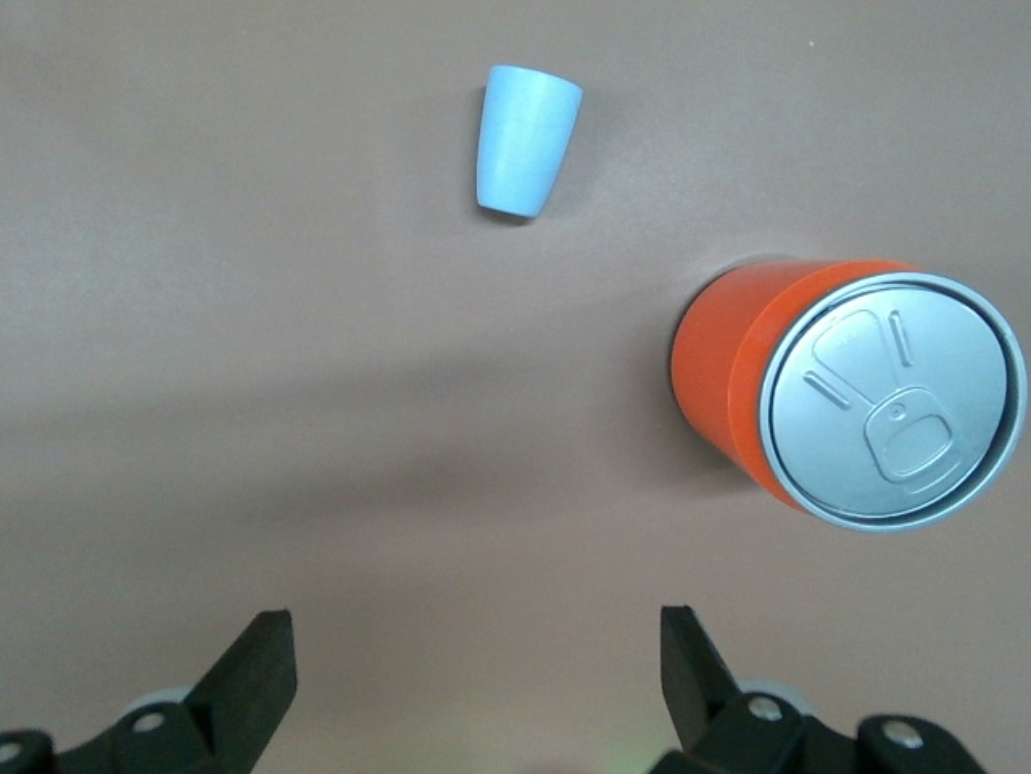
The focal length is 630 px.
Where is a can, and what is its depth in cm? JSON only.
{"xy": [861, 386], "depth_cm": 38.1}
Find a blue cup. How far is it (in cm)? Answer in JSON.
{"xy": [532, 105], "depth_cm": 48.0}
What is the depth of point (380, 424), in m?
0.600
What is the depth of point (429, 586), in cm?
63.1
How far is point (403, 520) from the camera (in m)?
0.618
